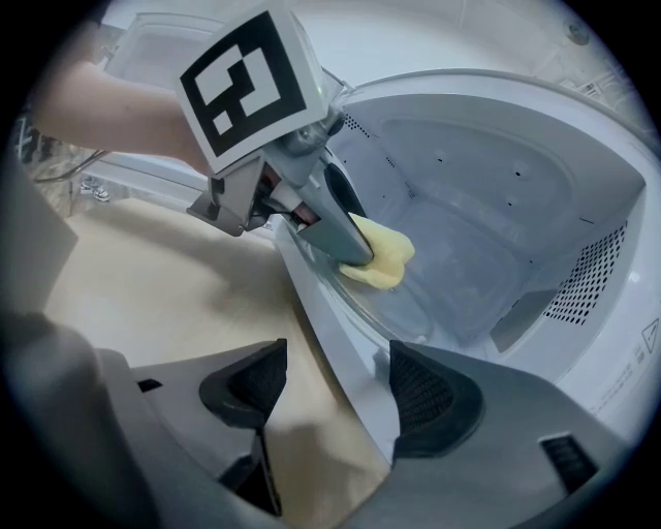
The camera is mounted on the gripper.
deeper object, the yellow cloth at (381,257) vs the spot at pixel (326,337): The yellow cloth at (381,257).
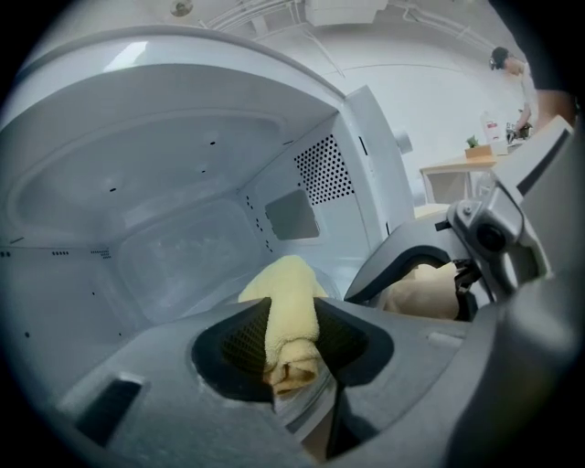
deeper object, the spot at pixel (257,113) vs the microwave at (182,182): The microwave at (182,182).
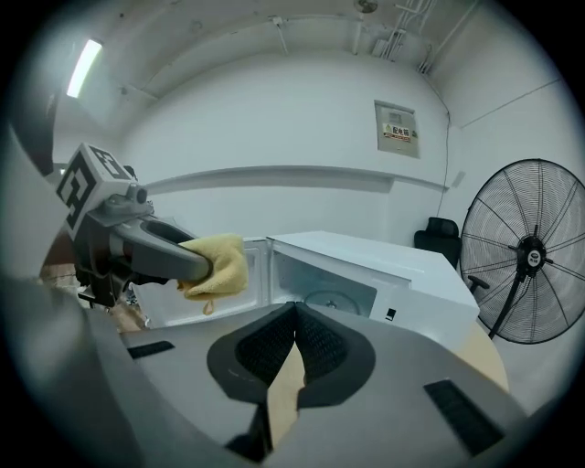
deeper object, the spot at pixel (407,201) vs the spot at pixel (186,211): The spot at pixel (186,211).
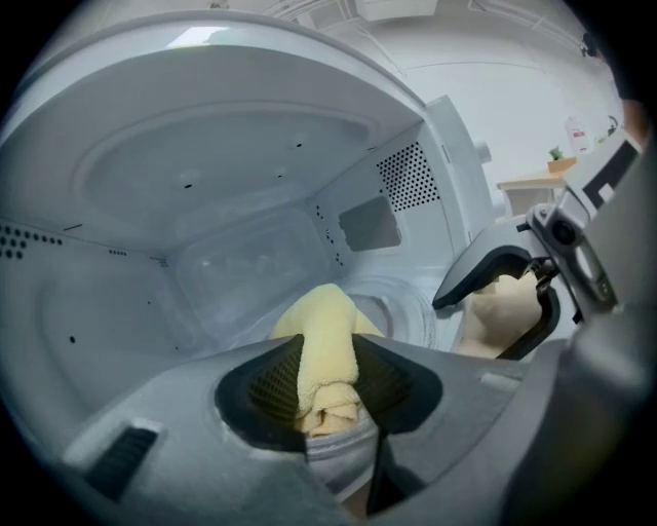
deeper object, the yellow cloth at (326,350) vs the spot at pixel (389,216): The spot at pixel (389,216).
